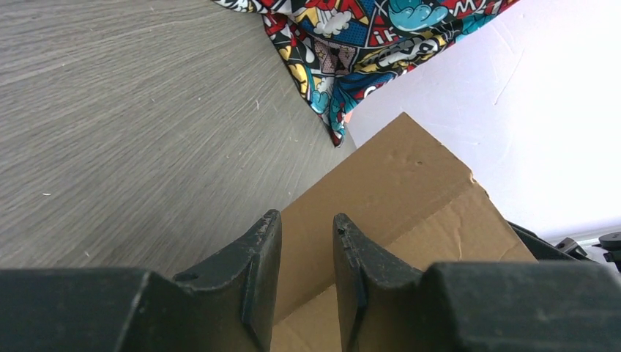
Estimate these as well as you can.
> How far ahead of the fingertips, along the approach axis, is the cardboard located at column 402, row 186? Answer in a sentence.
For the fingertips to be even with the cardboard, the arm must advance 0.8 cm.
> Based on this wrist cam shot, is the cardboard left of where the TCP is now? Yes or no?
no
